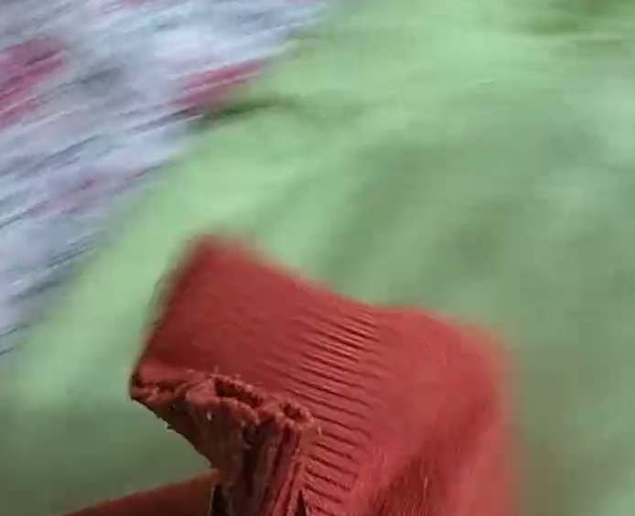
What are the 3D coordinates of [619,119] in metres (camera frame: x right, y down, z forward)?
(0.139, -0.068, 0.228)

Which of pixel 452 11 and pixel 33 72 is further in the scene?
pixel 452 11

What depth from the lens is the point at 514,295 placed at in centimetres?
20.5

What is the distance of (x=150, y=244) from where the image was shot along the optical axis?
26.9 centimetres

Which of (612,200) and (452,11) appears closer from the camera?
(612,200)

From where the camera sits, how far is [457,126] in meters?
0.259

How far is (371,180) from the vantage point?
261 millimetres

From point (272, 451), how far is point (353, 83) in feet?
0.740

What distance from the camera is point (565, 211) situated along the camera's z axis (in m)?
0.215

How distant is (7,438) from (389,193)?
230 millimetres

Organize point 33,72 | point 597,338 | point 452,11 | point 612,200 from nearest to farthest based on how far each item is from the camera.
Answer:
point 597,338 < point 612,200 < point 33,72 < point 452,11

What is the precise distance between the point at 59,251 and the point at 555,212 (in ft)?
0.805

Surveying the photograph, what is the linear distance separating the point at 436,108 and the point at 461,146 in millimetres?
28

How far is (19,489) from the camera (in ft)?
0.808

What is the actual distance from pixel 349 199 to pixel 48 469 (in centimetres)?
20.0

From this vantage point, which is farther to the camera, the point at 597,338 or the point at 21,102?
the point at 21,102

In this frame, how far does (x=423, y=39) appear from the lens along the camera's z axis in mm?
279

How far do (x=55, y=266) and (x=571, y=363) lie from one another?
255 millimetres

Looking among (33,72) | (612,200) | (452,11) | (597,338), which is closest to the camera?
(597,338)

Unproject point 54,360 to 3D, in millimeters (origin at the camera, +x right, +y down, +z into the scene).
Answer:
(-133, 50, 259)

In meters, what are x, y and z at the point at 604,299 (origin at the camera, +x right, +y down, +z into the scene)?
(0.105, 0.011, 0.186)

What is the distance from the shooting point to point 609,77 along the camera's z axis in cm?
24.4

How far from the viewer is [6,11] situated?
0.236m
